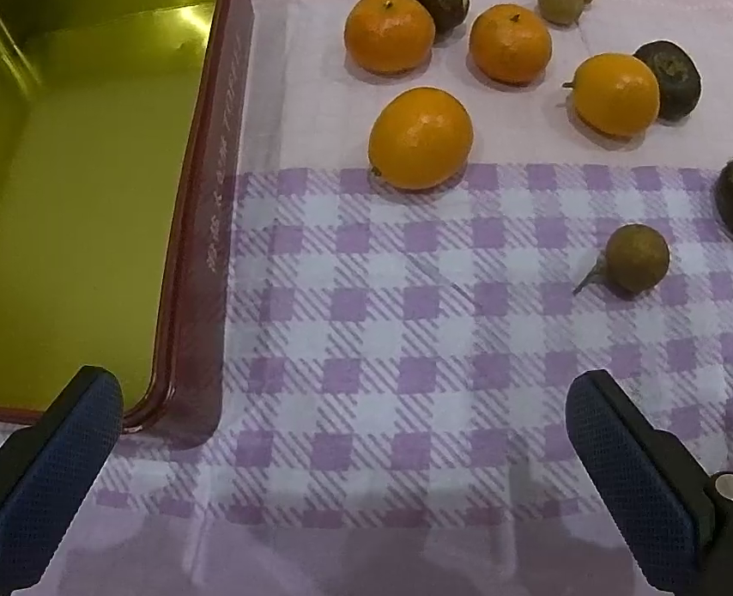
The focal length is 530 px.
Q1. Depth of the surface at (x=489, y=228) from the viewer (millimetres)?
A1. 198 mm

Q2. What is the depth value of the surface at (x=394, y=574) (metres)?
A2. 0.154 m

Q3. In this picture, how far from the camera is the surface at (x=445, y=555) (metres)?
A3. 0.156 m

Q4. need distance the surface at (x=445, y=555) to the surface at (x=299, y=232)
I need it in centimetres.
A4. 12.7 cm

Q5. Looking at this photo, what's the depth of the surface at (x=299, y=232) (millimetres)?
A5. 200 mm

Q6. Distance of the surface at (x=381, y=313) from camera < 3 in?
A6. no

